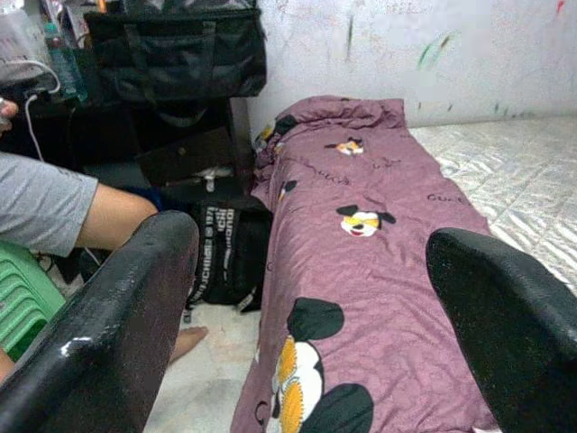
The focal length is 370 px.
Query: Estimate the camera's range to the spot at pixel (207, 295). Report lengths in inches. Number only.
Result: 47.1
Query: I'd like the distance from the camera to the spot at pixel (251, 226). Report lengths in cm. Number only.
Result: 114.0
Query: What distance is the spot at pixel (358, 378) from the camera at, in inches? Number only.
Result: 18.9
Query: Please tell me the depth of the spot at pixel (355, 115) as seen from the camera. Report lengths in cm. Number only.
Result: 134.9
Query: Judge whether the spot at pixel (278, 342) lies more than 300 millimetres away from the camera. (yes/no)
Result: yes
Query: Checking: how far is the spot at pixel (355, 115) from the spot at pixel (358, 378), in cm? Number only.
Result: 105.6
